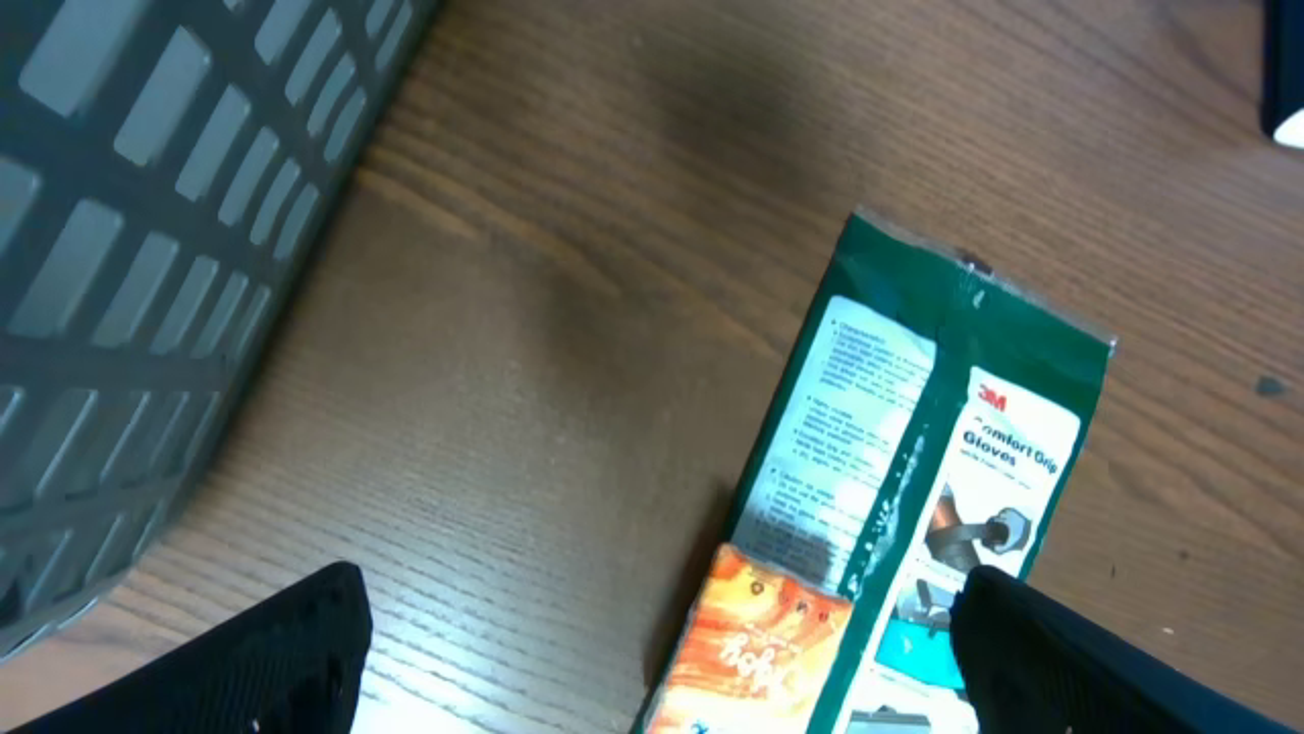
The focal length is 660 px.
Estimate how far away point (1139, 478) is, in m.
0.31
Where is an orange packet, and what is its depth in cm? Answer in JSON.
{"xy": [767, 624], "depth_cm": 23.4}
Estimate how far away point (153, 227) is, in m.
0.14
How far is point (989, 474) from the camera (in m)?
0.28
